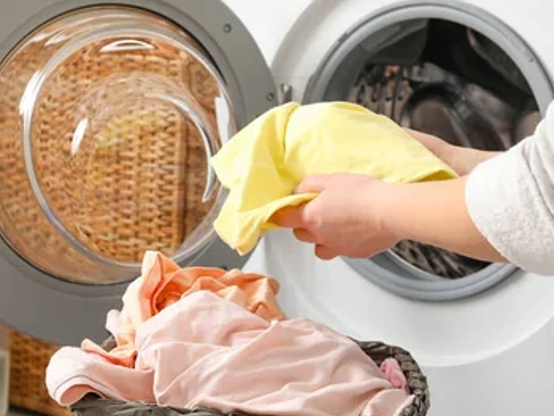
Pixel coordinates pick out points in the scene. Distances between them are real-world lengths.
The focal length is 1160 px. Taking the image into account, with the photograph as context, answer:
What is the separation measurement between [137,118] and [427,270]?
46cm

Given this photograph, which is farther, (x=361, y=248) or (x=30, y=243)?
(x=30, y=243)

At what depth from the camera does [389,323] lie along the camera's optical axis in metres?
1.49

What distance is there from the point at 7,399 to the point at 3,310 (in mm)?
675

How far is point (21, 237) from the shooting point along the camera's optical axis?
4.92 ft

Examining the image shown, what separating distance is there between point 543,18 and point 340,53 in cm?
28

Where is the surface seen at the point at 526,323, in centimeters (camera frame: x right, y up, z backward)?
(29, -14, -138)

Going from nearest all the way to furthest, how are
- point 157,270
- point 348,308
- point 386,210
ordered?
point 386,210 < point 157,270 < point 348,308

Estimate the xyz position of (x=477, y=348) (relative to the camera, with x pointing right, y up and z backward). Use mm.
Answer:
(243, -171, -1425)

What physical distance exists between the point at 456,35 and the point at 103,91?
1.60 ft

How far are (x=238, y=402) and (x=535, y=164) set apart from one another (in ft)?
1.17

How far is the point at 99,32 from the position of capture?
1.54 meters

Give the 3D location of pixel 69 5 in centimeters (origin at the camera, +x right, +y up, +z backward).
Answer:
(-26, 25, -143)

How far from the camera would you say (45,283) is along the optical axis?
4.82 feet

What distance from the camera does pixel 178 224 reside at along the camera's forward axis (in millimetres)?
1647

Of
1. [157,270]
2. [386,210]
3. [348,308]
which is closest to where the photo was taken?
[386,210]

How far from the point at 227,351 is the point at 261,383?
0.04 metres

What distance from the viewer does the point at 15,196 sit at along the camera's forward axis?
1.51 metres

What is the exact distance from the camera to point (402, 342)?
4.87 ft

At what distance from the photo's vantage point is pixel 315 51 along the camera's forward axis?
1543mm

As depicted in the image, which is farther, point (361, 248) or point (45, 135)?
point (45, 135)

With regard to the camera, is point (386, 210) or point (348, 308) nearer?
point (386, 210)

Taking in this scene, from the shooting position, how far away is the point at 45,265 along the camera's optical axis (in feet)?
4.88
